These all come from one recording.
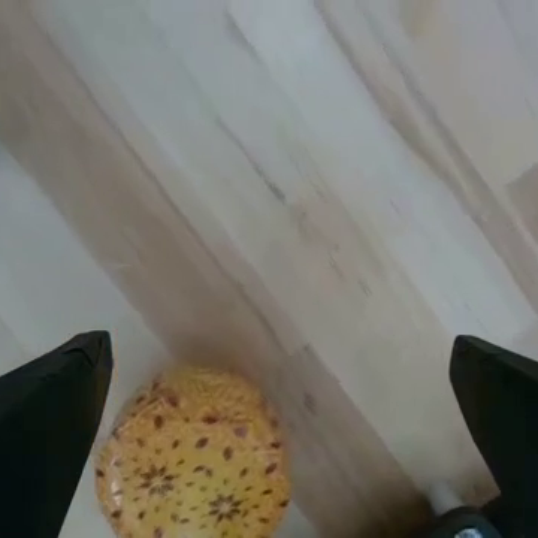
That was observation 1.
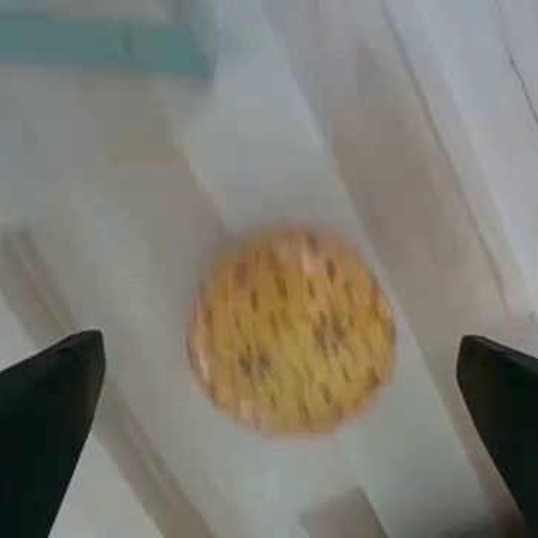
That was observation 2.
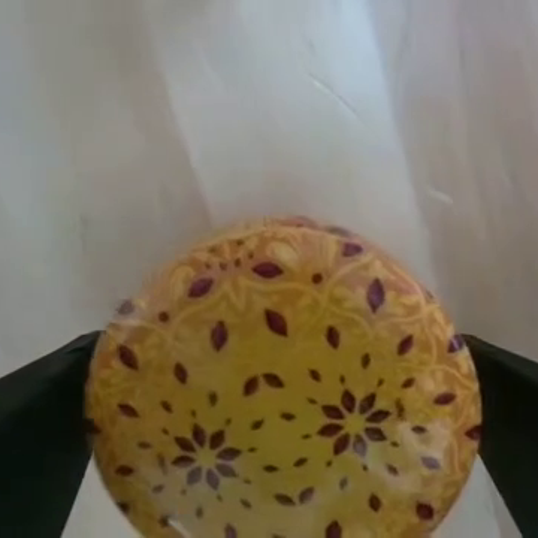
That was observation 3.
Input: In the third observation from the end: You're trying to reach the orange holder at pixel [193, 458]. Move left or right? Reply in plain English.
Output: I'd say left.
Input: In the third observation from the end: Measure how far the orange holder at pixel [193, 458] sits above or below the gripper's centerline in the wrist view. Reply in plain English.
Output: You need 5.1 cm down.
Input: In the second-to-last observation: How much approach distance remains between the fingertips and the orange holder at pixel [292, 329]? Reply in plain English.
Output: Around 3.1 cm forward.
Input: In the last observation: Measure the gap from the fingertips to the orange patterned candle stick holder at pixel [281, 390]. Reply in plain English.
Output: Looks like 3.5 cm.
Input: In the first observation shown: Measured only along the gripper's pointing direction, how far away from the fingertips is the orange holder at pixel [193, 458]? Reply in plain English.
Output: Close to 2.4 cm.
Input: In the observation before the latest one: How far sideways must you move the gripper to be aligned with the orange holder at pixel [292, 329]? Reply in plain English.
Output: Looks like 0.5 cm right.
